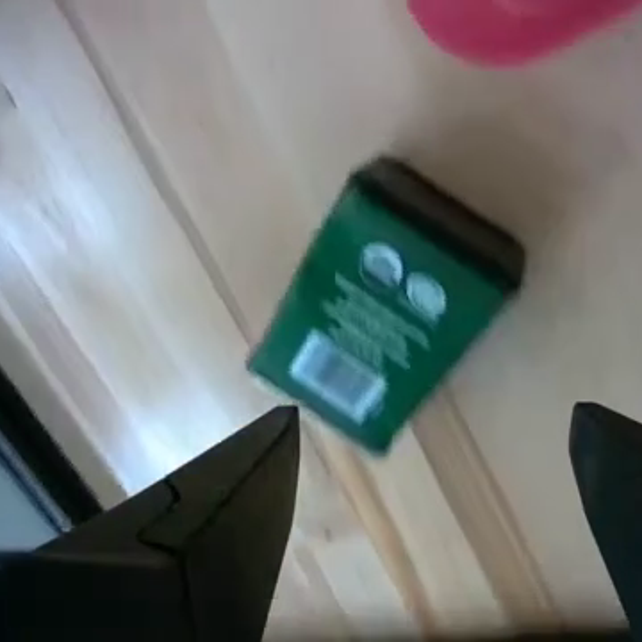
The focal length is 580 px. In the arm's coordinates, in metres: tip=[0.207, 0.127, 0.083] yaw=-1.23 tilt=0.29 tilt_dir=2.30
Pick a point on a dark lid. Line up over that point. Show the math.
Dark lid: at (439, 216)
Where the gripper would land: (479, 299)
Gap right in the picture ≈ -0.014 m
Gap up in the picture ≈ 0.021 m
Picture right, in the arm's axes = (cos(yaw), sin(yaw)) = (cos(-1.23), sin(-1.23)) = (0.334, -0.942)
Picture up, in the arm's axes = (-sin(yaw), cos(yaw)) = (0.942, 0.334)
Move = gap right × picture right + gap up × picture up = -0.014 × (0.334, -0.942) + 0.021 × (0.942, 0.334) = (0.015, 0.020) m
New position = tip + move = (0.207, 0.127) + (0.015, 0.020) = (0.222, 0.147) m
Distance to move = √(0.015² + 0.020²) = 0.025 m
Lined up already (within 0.02 m)? 0.025 ≥ 0.02, so no
